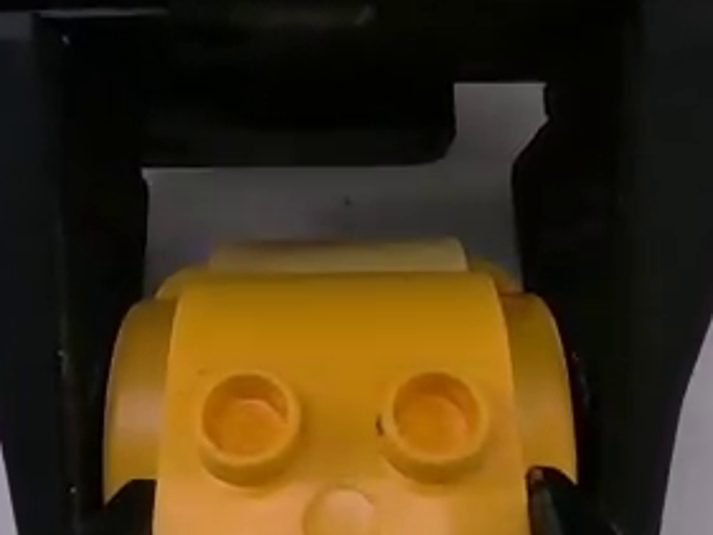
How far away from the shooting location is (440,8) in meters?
0.10

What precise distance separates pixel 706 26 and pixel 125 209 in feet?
0.24

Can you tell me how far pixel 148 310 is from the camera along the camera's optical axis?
10.5 cm

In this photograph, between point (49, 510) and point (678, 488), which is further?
point (678, 488)

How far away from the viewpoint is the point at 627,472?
4.38 inches

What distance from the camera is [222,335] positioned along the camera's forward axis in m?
0.10

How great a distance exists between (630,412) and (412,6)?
0.161 ft

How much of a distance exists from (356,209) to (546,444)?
8.3cm

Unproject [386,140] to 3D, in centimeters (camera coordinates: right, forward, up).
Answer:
(0.4, 14.6, 1.9)

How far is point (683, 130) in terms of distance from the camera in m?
0.10

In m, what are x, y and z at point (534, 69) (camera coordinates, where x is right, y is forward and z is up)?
(0.022, 0.121, 0.024)

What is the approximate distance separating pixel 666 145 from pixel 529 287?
0.04 meters

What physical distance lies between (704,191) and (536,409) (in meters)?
0.03

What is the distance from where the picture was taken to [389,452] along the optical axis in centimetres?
8.9

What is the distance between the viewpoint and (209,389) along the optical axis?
89 millimetres

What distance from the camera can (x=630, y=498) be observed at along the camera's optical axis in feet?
0.37

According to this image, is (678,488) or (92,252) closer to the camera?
(92,252)

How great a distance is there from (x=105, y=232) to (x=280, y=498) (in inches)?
1.84

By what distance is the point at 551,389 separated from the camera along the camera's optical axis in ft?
0.33

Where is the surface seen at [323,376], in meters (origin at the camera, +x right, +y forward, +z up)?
(-0.003, 0.094, -0.010)

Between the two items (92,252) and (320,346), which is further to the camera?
(92,252)

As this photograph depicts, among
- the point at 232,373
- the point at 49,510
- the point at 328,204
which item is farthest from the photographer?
the point at 328,204

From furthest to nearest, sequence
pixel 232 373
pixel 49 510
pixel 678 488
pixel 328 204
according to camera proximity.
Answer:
pixel 328 204, pixel 678 488, pixel 49 510, pixel 232 373
